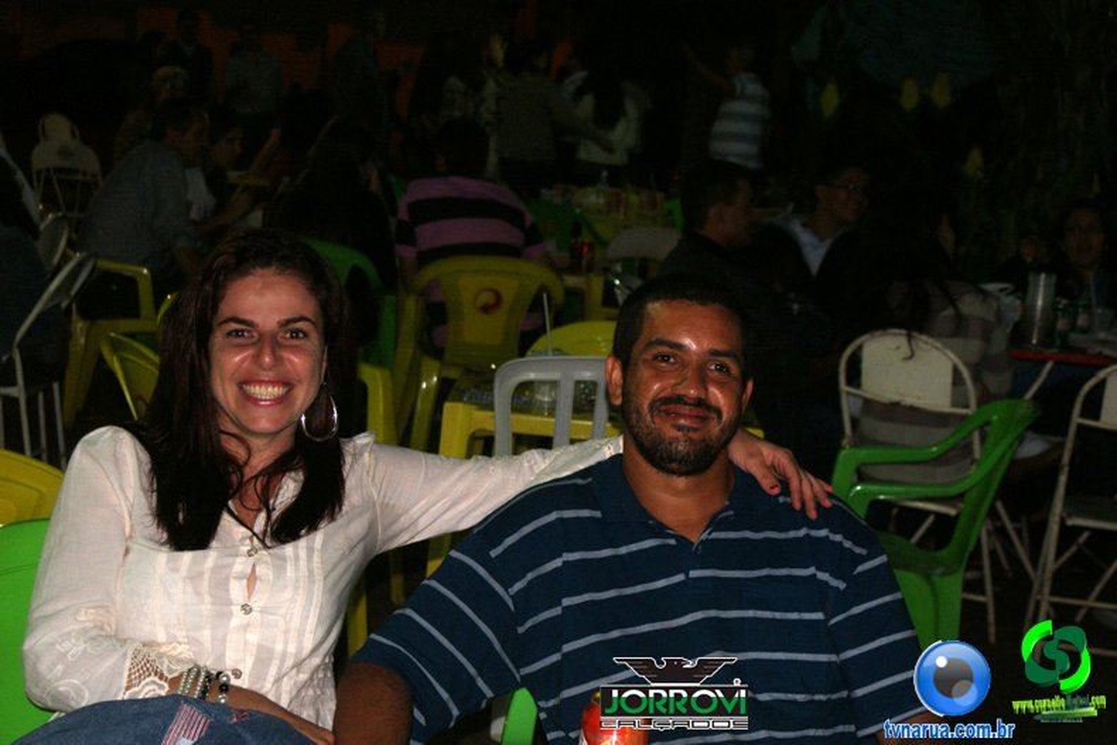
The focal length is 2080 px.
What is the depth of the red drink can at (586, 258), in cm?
715.0
